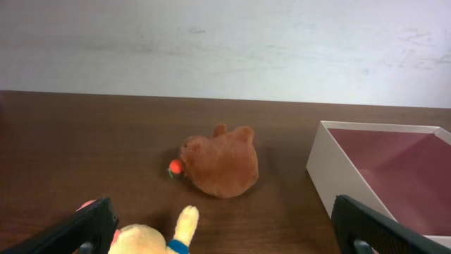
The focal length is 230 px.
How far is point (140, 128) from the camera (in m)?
0.47
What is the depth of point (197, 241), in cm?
26.4
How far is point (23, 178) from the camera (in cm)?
33.2
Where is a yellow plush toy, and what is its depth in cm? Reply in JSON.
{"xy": [139, 240], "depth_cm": 19.8}
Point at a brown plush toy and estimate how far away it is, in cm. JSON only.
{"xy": [218, 164], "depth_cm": 29.7}
